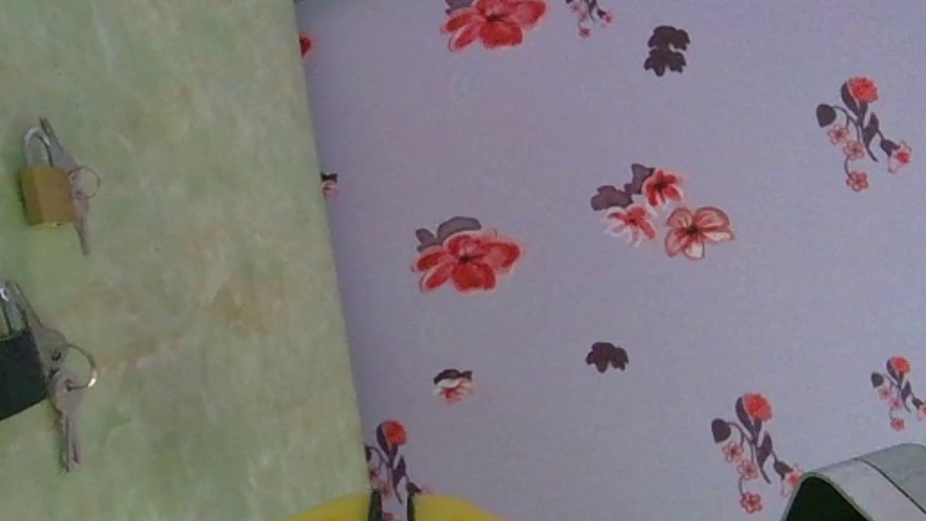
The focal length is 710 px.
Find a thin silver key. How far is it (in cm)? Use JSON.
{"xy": [67, 386], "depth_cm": 29.6}
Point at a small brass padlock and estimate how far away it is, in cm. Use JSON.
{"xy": [47, 188], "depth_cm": 29.8}
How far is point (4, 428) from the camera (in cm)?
26.0
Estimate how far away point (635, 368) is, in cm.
73.7
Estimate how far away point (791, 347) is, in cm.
70.9
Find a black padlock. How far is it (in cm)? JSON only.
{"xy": [2, 374], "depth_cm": 24.8}
